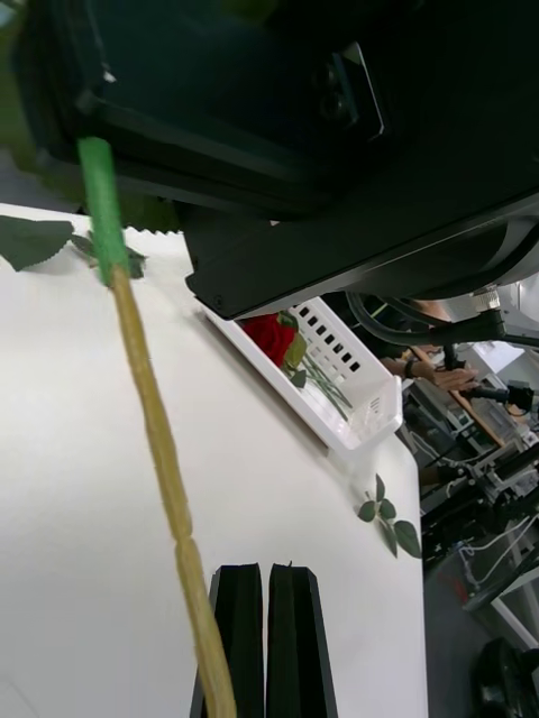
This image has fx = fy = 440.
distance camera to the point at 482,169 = 3.3 inches.
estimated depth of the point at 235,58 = 3.0 inches.
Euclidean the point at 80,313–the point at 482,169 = 18.3 inches.
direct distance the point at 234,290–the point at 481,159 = 2.9 inches.
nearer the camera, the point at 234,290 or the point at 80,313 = The point at 234,290.
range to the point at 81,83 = 2.4 inches.
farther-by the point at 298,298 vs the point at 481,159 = 1.8 inches.
